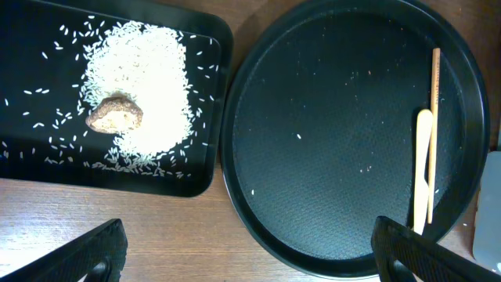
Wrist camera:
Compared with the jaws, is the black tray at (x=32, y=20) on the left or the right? Left
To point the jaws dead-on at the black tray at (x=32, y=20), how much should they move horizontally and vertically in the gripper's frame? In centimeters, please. Left 22.6 centimeters, up 7.0 centimeters
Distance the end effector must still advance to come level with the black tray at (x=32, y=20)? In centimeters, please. 21.6 centimeters
